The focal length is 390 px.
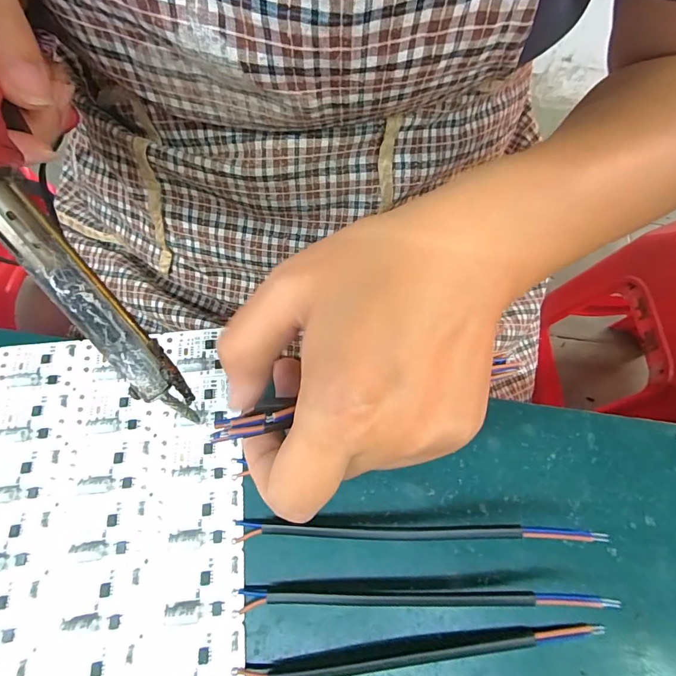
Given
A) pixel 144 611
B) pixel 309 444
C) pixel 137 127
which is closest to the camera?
pixel 309 444

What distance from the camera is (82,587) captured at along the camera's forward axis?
15.8cm

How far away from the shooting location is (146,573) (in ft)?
0.529

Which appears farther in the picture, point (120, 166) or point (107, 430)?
point (120, 166)

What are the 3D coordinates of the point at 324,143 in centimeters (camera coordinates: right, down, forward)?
(-0.8, -10.4, 20.4)

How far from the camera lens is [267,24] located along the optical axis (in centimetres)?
13.2

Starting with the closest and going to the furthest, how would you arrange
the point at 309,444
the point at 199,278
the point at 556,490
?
the point at 309,444
the point at 556,490
the point at 199,278

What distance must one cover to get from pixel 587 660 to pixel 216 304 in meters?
0.285

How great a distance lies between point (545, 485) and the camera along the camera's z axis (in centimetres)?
18.0

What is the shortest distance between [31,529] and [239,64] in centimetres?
20.9

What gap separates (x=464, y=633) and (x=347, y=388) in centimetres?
12.1

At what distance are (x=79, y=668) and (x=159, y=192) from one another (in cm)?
23.5

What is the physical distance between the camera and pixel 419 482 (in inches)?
6.98

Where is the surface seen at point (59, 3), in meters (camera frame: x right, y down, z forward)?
(-0.114, -0.136, 0.153)

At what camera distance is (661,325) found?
0.545m

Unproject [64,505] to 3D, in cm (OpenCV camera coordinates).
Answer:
(-11.9, 7.3, 16.9)

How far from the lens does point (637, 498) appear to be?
0.178 meters

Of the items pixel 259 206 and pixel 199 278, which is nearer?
pixel 259 206

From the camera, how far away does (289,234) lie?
0.811ft

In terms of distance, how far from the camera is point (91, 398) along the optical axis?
18.6 centimetres

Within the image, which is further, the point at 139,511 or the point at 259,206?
the point at 259,206

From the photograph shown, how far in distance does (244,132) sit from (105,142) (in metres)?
0.092

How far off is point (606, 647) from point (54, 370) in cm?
26.9
